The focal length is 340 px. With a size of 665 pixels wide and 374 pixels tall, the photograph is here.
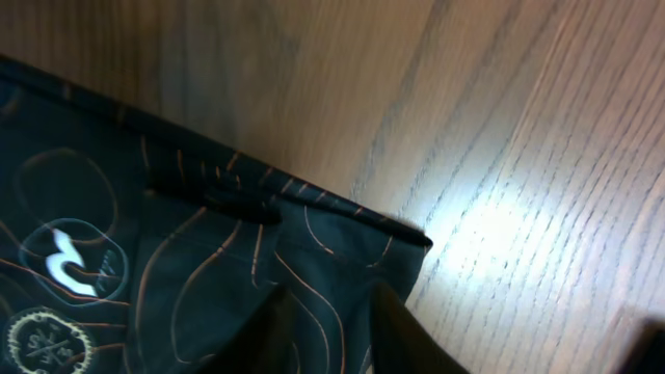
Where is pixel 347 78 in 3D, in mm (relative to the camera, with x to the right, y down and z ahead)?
(7, -43, 136)

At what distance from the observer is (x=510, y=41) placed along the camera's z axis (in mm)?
134

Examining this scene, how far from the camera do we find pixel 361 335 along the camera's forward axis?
0.166m

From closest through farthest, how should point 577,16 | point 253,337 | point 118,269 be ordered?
1. point 253,337
2. point 577,16
3. point 118,269

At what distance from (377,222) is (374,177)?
2.1 cm

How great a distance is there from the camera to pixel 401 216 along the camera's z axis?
15.2 centimetres

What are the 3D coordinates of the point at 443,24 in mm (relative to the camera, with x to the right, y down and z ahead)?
(45, -63, 132)

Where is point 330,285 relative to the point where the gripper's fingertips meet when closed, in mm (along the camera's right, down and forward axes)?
(1, 12, 64)

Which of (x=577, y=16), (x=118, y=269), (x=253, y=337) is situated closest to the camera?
(x=253, y=337)

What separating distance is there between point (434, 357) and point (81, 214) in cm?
15.7

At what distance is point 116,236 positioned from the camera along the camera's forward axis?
150 mm

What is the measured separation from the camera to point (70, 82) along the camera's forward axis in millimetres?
135

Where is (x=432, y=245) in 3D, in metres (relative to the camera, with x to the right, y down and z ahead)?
(0.048, 0.028, 0.155)

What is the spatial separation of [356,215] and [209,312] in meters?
0.083

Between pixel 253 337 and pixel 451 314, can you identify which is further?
pixel 451 314

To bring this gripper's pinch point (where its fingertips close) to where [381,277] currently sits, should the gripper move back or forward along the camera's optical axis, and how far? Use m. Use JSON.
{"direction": "forward", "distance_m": 0.063}

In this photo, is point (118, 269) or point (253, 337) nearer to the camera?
point (253, 337)

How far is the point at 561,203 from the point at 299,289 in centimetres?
12.6

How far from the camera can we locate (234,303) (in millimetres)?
156

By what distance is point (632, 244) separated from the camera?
0.514ft

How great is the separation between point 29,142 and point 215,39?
9.1cm

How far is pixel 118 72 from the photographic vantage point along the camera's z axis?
13.5 cm

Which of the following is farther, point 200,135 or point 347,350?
point 347,350

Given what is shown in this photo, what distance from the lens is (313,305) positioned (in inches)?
6.33

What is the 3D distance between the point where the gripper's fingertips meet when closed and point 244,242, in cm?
6.5

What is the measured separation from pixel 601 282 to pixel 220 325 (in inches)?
7.26

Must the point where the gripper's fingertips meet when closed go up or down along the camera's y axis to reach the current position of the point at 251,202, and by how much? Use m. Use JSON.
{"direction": "up", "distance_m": 0.028}
